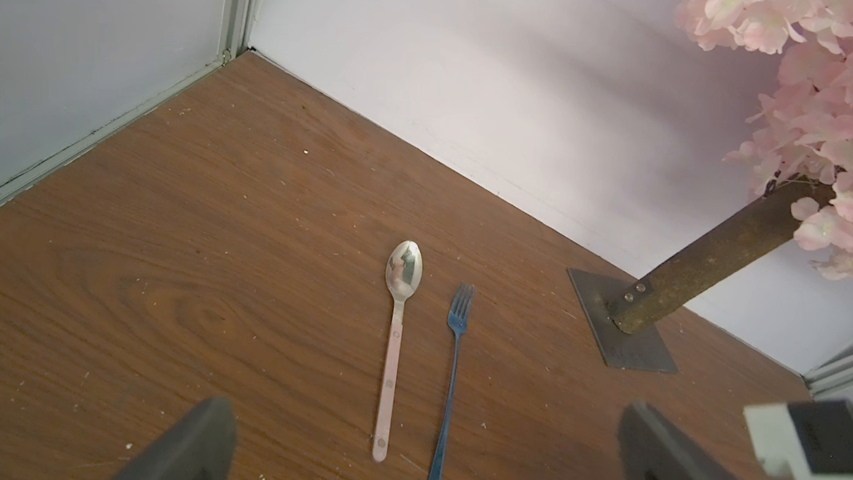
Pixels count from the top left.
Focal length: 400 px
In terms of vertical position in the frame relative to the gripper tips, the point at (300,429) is further down.
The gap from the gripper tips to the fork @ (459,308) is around 39.7 cm.
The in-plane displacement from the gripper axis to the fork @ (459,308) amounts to 4.4 cm right and 25.4 cm down.
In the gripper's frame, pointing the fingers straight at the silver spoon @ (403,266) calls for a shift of 2.0 cm left and 19.3 cm down.
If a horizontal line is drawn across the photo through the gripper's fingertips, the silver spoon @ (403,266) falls above it.
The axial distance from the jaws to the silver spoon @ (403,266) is 29.8 cm.
